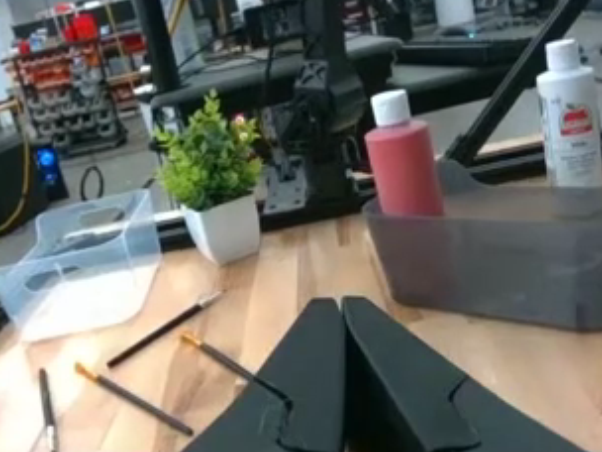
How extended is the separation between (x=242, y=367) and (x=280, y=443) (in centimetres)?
43.6

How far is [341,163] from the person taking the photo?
766 mm

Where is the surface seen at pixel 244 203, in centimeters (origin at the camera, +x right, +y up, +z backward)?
(-6.1, 2.5, -68.7)

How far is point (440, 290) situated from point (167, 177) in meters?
0.33

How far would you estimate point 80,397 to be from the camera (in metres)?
0.50

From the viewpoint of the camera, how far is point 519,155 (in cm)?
79.3

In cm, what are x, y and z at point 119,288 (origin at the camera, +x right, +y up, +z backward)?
(-18.9, -6.5, -66.2)

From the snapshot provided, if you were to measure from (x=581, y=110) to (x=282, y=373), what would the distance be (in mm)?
523

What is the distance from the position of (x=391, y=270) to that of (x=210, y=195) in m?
0.24

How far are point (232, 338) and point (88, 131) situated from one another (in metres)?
4.46

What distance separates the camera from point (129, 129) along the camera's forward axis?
477.6 cm

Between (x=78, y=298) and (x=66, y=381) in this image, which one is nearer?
(x=66, y=381)

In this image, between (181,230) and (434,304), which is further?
(181,230)

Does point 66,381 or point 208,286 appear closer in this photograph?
point 66,381

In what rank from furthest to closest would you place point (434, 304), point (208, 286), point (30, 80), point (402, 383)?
1. point (30, 80)
2. point (208, 286)
3. point (434, 304)
4. point (402, 383)

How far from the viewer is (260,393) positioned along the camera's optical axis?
7.1 cm

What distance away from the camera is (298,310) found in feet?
1.83

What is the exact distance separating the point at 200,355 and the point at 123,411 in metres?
0.08

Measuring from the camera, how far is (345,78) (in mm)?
712

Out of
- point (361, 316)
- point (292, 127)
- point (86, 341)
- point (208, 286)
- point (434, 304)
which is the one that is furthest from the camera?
point (292, 127)

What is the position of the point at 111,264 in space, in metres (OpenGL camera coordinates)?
(-0.193, -0.039, -0.649)

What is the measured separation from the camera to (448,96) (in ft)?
3.67

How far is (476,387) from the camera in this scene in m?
0.07
